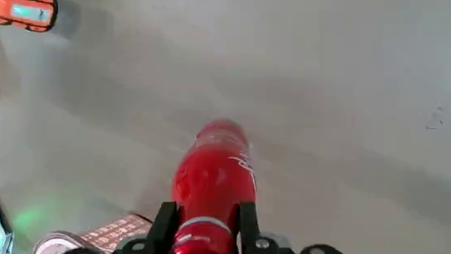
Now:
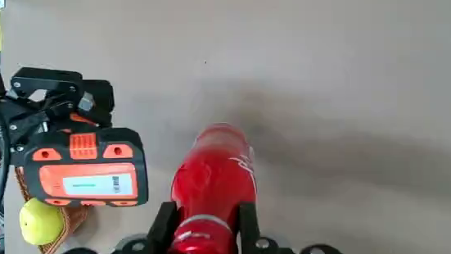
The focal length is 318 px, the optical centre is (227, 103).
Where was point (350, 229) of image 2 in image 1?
[201, 109]
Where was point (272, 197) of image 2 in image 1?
[154, 81]
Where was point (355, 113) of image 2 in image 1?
[223, 29]
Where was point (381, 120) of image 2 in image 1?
[237, 37]
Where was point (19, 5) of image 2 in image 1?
out of view
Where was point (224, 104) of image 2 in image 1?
[131, 1]
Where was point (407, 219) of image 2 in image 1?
[236, 106]
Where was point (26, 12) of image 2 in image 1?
out of view
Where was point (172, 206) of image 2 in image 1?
on the gripper
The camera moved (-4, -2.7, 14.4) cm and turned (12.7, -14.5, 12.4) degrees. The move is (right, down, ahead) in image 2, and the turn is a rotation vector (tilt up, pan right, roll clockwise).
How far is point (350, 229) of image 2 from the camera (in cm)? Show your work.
Match in image 1: (201, 109)
Lens distortion: small
Corrected for the turn = (201, 109) rotated by (-12.7, 14.5, -12.4) degrees = (292, 178)
Shift in x = 292 - 350 = -58 px
Pixels from centre = 292 - 227 = 65 px
Depth = (focal length * move right - pixels from centre * move ahead) / shift = (318 * (-4) - 65 * 14.4) / (-58) = (-1272 - 936) / (-58) = -2208 / (-58) = 38.1 cm
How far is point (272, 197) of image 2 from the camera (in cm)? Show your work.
Match in image 1: (154, 81)
Lens distortion: small
Corrected for the turn = (154, 81) rotated by (-12.7, 14.5, -12.4) degrees = (240, 159)
Shift in y = 159 - 197 = -38 px
Pixels from centre = 159 - 103 = 56 px
Depth = (focal length * move down - pixels from centre * move ahead) / shift = (318 * (-2.7) - 56 * 14.4) / (-38) = (-858.6 - 806.4) / (-38) = -1665 / (-38) = 43.8 cm
